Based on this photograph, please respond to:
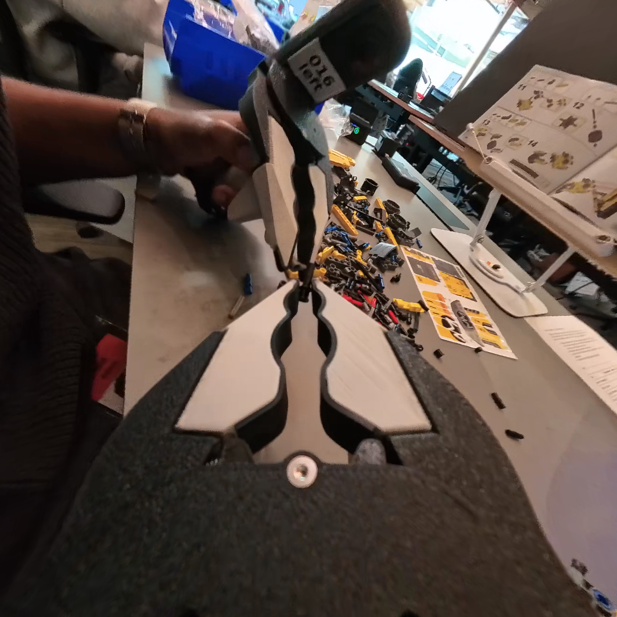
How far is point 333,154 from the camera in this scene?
20.64 inches

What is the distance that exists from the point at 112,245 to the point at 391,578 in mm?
1350

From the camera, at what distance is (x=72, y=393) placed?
0.594 feet

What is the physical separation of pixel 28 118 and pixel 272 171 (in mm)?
212

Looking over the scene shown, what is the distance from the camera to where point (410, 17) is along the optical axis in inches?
163.30

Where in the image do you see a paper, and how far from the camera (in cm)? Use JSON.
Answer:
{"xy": [584, 350], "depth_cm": 43.3}

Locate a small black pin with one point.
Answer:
(303, 293)

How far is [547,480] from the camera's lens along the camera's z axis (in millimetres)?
223

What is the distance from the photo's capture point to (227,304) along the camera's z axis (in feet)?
0.689

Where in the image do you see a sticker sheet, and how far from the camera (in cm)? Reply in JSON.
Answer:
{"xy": [457, 300], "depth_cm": 37.5}

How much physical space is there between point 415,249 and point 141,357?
1.354 feet

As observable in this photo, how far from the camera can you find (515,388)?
292 millimetres

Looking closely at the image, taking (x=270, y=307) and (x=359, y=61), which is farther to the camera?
(x=359, y=61)

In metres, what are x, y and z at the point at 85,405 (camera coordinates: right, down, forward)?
(-0.173, 0.075, 0.201)

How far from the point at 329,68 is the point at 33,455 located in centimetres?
31.8

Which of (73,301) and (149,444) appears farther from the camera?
(73,301)

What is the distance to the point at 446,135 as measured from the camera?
2.118m

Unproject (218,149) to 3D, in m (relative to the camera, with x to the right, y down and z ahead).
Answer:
(-0.068, -0.119, 0.193)

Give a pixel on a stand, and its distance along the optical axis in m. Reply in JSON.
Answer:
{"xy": [519, 198], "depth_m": 0.382}

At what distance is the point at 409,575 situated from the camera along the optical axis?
4.0 centimetres

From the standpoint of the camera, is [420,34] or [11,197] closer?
[11,197]
